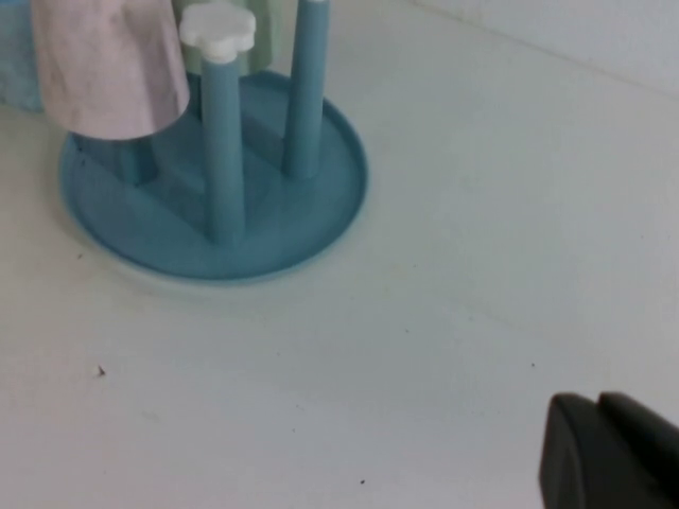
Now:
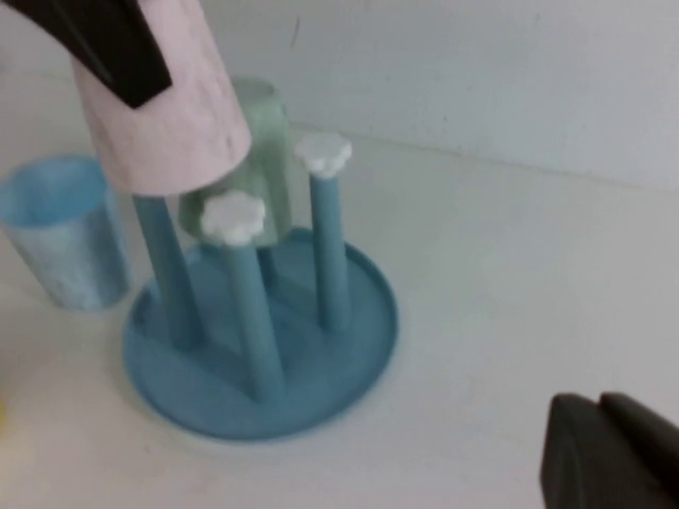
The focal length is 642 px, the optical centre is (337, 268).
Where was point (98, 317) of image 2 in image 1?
[35, 130]
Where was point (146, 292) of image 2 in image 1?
hidden
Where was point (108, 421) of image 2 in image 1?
[42, 241]
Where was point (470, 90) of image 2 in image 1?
out of view
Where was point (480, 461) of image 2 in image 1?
[432, 327]
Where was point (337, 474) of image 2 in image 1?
[287, 323]
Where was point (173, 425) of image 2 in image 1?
[114, 254]
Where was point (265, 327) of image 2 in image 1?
[228, 159]
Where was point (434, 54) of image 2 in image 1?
out of view
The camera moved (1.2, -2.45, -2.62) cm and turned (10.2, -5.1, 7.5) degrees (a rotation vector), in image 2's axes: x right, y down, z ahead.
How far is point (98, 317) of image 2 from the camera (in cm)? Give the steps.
Same point in image 1: (35, 130)
Lens distortion: small
Without the rotation = (35, 130) rotated by (-10.2, 5.1, -7.5) degrees = (99, 284)
Shift in y = 284 - 317 = -33 px
Pixels from centre = 284 - 268 = 16 px
Depth = (focal length * move down - pixels from centre * move ahead) / shift = (642 * (-2.45) - 16 * (-2.62)) / (-33) = (-1572.9 - (-41.92)) / (-33) = -1530.98 / (-33) = 46.4 cm
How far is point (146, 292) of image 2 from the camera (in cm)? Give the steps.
Same point in image 1: hidden, so can't triangulate
Depth by eye: about 47.5 cm
